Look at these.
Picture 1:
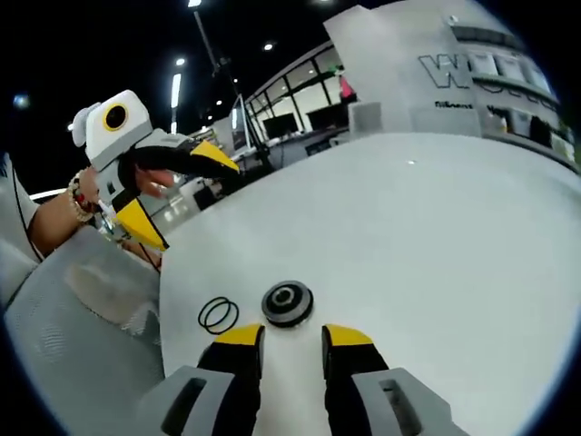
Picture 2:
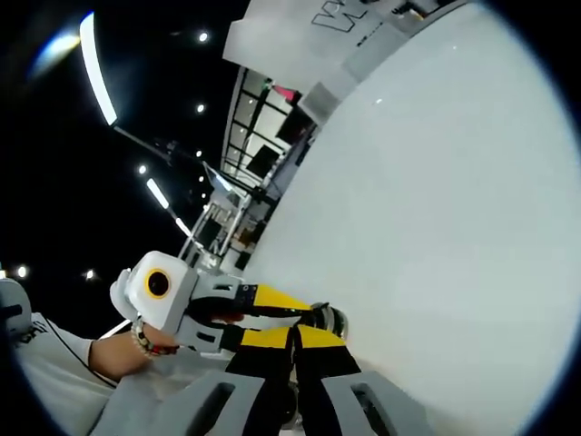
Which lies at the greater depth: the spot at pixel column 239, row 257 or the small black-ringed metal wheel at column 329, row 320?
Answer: The spot at pixel column 239, row 257
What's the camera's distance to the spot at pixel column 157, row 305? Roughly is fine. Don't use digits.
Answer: Five inches
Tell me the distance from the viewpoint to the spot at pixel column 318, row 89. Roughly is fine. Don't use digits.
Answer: Fifty-four inches
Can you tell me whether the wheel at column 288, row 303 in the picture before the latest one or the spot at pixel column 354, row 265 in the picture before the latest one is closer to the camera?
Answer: The wheel at column 288, row 303 in the picture before the latest one
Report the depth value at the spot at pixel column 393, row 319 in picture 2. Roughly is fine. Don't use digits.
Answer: Four inches
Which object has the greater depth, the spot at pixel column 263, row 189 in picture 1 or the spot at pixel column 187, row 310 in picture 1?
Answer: The spot at pixel column 263, row 189 in picture 1
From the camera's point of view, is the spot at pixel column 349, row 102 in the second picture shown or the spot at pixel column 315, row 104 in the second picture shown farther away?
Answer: The spot at pixel column 315, row 104 in the second picture shown
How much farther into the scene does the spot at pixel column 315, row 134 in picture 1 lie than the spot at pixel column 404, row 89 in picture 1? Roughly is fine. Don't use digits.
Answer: Thirty-three inches
